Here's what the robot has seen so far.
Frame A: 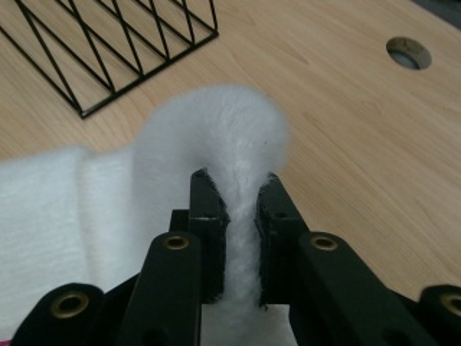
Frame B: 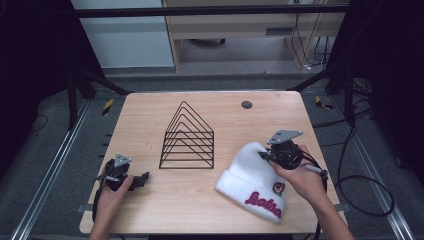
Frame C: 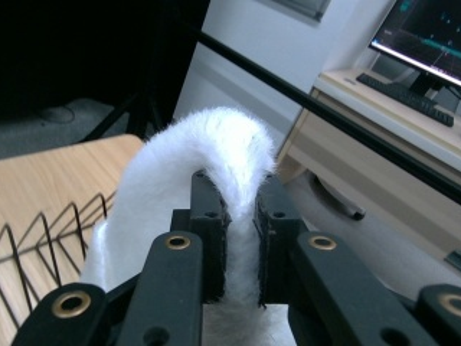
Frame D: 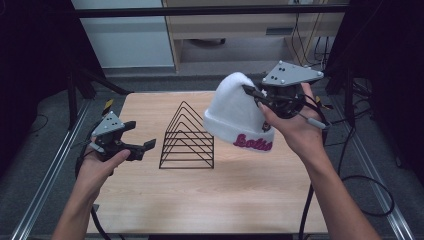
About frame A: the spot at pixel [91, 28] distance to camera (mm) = 293
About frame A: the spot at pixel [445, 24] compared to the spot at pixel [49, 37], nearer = spot at pixel [49, 37]
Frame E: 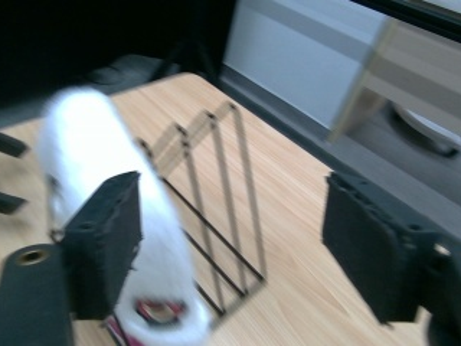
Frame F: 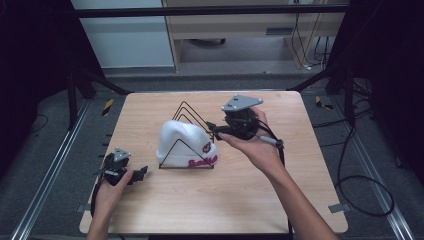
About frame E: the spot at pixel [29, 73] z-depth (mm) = 1346
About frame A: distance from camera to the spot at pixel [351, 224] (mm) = 244
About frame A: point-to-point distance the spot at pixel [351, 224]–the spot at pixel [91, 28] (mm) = 292
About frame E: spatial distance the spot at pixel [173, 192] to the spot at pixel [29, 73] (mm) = 1341
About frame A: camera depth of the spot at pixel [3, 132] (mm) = 229
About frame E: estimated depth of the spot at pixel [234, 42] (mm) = 1720
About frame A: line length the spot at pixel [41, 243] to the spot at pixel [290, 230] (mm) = 184
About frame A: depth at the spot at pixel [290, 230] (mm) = 79
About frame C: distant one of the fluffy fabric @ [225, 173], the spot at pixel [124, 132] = spot at pixel [124, 132]
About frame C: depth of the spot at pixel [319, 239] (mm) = 73
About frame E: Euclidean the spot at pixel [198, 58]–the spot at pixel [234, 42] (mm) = 262
